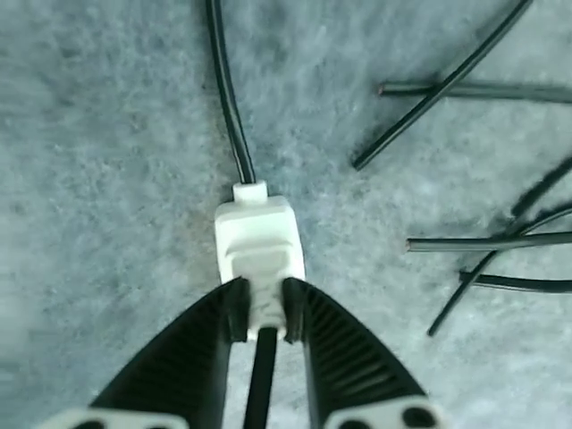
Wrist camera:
Prompt: what is distance of the white connector at (257, 238) to the camera
Answer in a sentence.
Response: The depth of the white connector at (257, 238) is 11.3 cm.

Prompt: I need the actual distance from the white connector at (257, 238) to point (426, 269), not the on-screen one. Answer in a sentence.
Response: The direct distance between the white connector at (257, 238) and point (426, 269) works out to 5.9 cm.

Prompt: what's the real distance point (115, 252) to point (31, 215)
Answer in a sentence.
Response: In the real scene, point (115, 252) and point (31, 215) are separated by 2.6 cm, point to point.

Prompt: Estimate the distance from the camera to point (359, 277). Answer in a sentence.
Response: The distance from the camera to point (359, 277) is 13.4 cm.

Prompt: How far is point (125, 153) from where the picture was taken? Answer in a sentence.
Response: The range from the camera to point (125, 153) is 11.5 cm.

